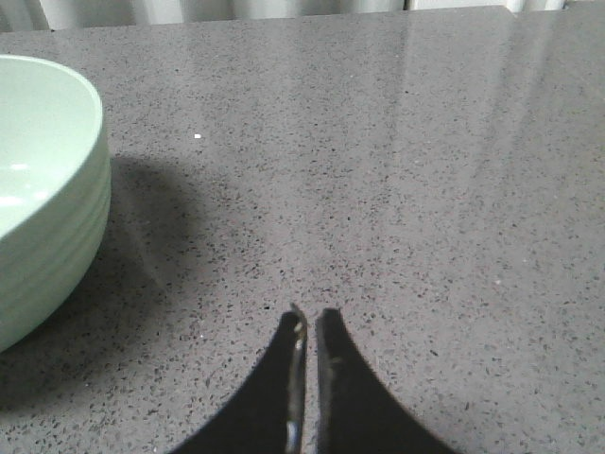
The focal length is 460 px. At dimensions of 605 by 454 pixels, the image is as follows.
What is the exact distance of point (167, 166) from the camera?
1.147 feet

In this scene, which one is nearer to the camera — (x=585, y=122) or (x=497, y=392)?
(x=497, y=392)

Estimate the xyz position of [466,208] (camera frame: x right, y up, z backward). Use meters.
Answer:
(0.106, 0.006, -0.308)

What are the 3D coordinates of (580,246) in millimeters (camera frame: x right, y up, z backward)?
(165, -17, -281)

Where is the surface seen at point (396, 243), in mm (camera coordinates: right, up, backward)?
(56, -16, -286)

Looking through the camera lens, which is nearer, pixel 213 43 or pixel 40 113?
pixel 40 113

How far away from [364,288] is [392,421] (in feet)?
0.638

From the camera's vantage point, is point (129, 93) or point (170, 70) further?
point (170, 70)

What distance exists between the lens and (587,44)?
1.590 ft

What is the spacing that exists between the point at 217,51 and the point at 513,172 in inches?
12.88

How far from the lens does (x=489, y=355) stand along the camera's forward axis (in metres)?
0.229

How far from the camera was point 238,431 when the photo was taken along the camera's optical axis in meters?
0.067

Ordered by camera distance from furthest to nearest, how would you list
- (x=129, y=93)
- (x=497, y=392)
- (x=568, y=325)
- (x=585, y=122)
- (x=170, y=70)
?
(x=170, y=70), (x=129, y=93), (x=585, y=122), (x=568, y=325), (x=497, y=392)

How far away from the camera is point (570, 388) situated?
21.6cm

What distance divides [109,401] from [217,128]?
9.25 inches

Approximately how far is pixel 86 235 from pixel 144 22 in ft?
1.505

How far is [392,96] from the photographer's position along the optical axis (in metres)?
0.418

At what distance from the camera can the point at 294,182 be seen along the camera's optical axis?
333 millimetres

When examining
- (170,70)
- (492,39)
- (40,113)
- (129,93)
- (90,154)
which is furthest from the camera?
(492,39)

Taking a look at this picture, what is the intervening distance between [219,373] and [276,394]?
16.0 centimetres

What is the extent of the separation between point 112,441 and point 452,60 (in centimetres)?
43.6

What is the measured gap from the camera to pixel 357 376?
0.266 feet

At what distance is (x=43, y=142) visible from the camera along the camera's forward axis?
283mm
